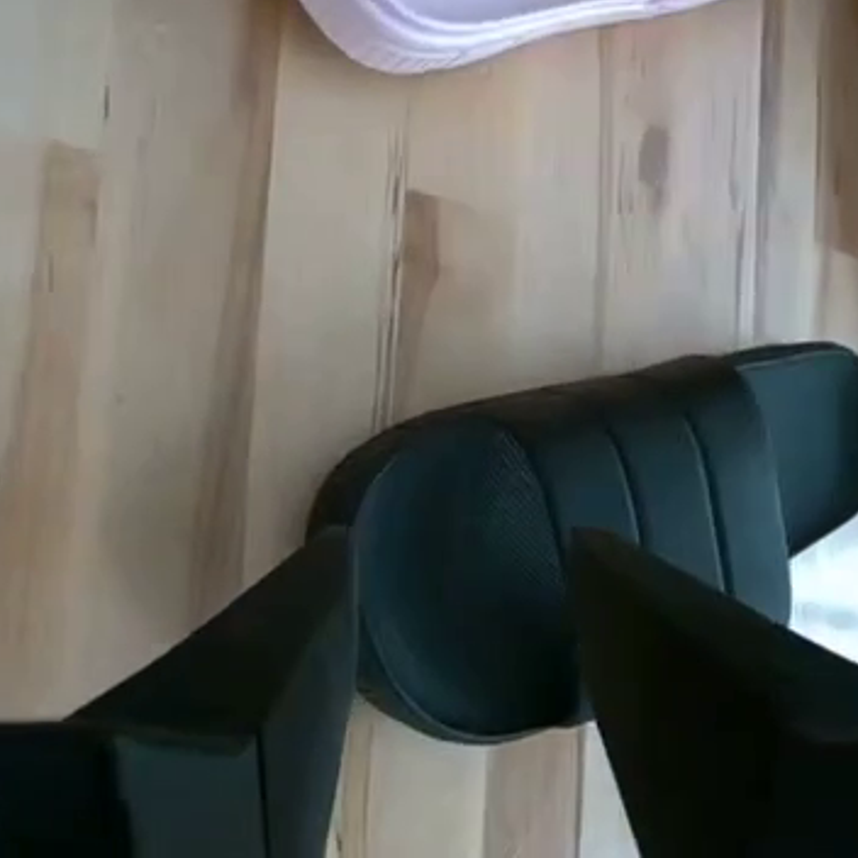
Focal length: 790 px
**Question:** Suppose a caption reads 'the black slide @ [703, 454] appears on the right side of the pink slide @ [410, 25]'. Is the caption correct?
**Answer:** yes

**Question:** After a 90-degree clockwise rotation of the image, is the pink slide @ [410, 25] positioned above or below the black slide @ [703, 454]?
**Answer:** above

